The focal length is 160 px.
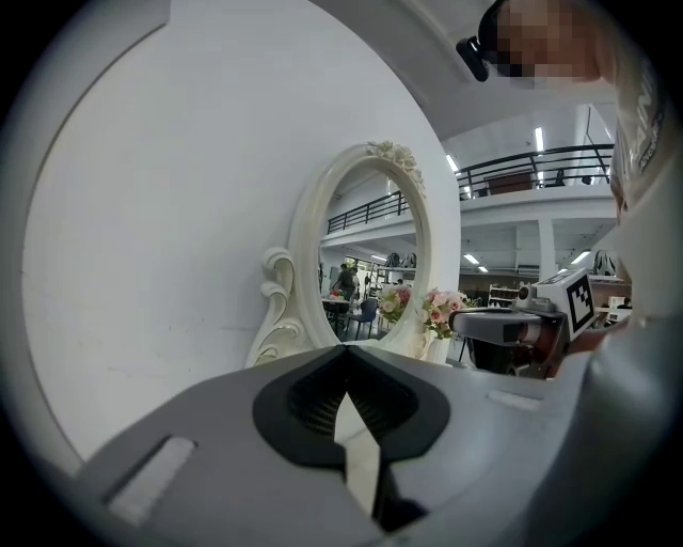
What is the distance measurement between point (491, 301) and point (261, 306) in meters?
6.33

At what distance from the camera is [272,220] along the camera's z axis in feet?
0.97

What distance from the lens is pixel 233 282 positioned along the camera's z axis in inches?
10.33

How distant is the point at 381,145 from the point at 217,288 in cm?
53.3

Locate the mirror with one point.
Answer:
[374,256]

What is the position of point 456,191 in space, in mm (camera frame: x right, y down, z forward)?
(817, -584, 952)

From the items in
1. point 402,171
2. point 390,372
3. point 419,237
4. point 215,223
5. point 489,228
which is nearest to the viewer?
point 390,372

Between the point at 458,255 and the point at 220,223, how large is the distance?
3.894 feet

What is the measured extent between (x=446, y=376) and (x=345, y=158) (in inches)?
16.29

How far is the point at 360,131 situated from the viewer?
397mm

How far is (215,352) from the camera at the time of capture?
241 mm

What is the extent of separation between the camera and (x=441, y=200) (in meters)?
0.72

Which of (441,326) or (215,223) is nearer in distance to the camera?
(215,223)

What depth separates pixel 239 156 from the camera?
0.25 m

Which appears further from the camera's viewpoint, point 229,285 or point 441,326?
point 441,326

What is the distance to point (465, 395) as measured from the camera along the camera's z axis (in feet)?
0.14

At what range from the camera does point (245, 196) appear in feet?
0.87

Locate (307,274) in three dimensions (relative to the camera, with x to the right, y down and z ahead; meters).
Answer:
(-0.065, 0.003, 0.296)
